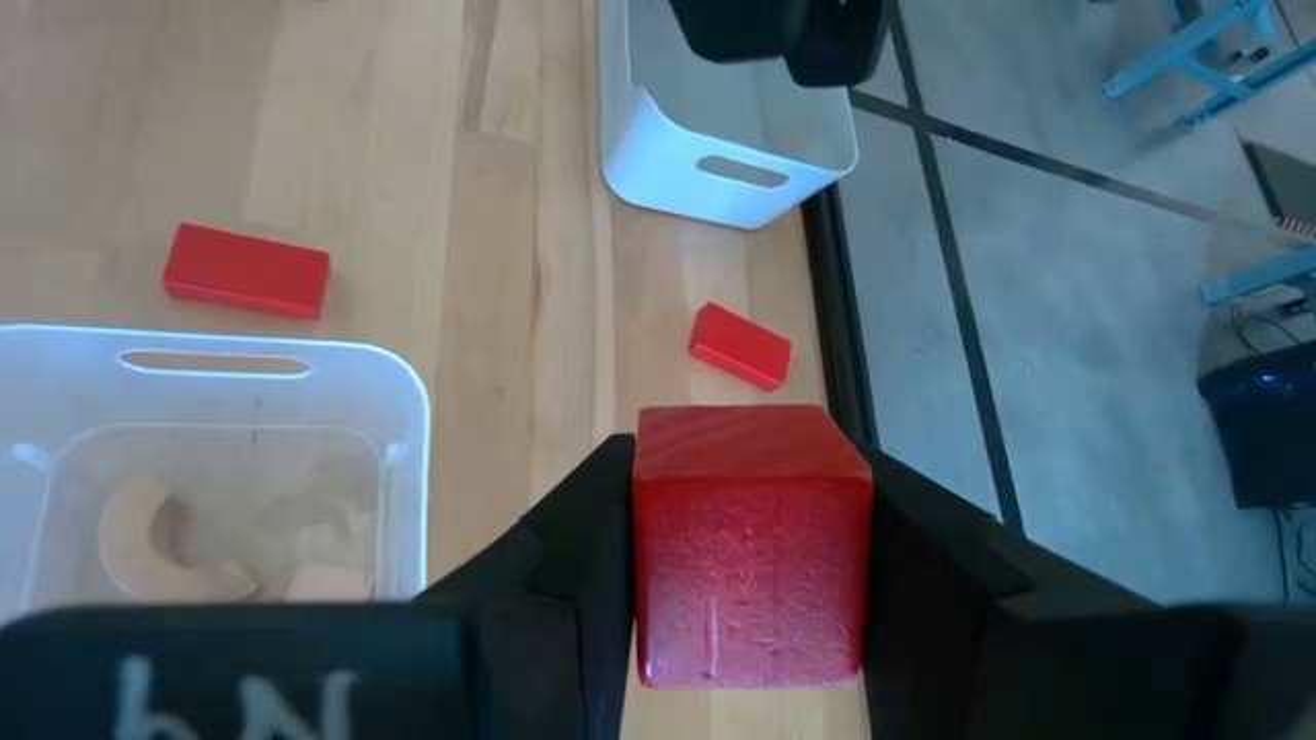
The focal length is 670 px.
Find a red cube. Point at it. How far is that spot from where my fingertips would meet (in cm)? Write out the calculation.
Where the fingertips would meet: pixel (721, 479), depth ≈ 10.9 cm
Red cube: pixel (745, 539), depth ≈ 8.6 cm
Ahead = object depth − fingertip depth = 8.6 − 10.9 = -2.3 cm
Right of the fingertips ≈ 0.1 cm
Down from the fingertips ≈ 0.4 cm
Total distance = √(ahead² + right² + down²) = √((-2.3)² + 0.1² + 0.4²) = 2.3 cm
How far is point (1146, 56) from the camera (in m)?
2.527
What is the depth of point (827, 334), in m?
0.441
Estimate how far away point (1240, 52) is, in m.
2.786
